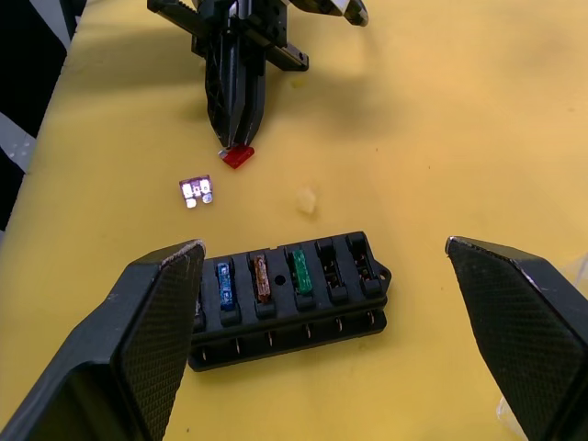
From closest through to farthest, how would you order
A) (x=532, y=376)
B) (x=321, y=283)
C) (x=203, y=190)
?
(x=532, y=376), (x=321, y=283), (x=203, y=190)

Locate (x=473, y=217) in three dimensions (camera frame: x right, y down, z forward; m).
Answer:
(0.111, 0.001, 0.217)

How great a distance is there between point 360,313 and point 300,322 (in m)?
0.028

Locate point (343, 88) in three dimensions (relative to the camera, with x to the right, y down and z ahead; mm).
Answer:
(40, -97, 274)

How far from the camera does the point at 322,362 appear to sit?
171 millimetres

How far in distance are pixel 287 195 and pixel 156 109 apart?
11.8 cm

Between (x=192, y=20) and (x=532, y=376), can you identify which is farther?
(x=192, y=20)

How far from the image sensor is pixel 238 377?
0.547 feet

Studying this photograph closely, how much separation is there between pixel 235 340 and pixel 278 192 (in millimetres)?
96

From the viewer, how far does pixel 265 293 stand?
0.493 feet

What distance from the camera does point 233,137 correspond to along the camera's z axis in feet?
0.756

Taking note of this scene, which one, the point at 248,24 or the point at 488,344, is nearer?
the point at 488,344

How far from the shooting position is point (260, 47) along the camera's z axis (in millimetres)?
241

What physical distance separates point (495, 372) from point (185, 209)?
17.5 cm

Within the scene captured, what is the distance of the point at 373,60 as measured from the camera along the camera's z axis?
295 millimetres

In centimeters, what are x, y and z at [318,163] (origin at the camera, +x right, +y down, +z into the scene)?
(1.8, -3.4, 23.5)

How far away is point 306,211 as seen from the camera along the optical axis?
8.45 inches

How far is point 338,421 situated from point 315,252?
0.076 meters

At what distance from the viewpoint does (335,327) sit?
0.165 m

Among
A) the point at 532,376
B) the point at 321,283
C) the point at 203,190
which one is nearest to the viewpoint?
the point at 532,376

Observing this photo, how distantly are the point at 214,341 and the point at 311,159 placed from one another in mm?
132

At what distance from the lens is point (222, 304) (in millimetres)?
147

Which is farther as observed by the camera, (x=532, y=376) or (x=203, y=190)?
(x=203, y=190)
